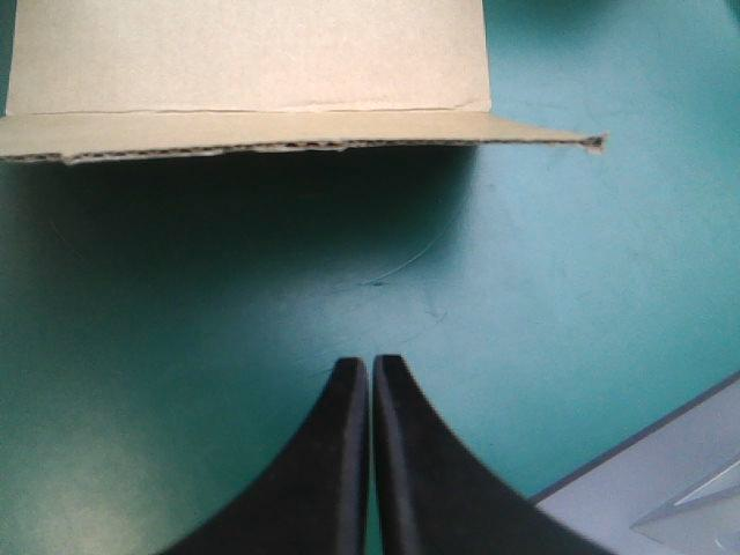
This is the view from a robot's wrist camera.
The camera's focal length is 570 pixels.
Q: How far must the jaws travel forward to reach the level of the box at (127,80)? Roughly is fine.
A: 12 cm
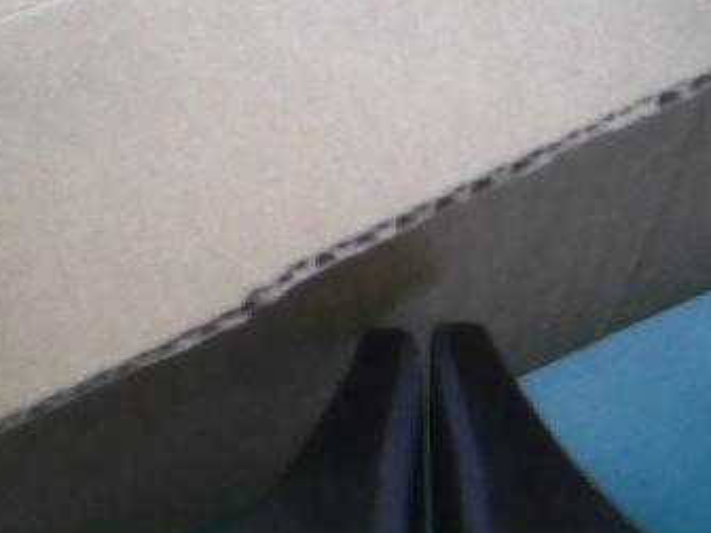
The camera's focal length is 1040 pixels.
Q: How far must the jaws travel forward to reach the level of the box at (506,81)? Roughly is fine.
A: 10 cm
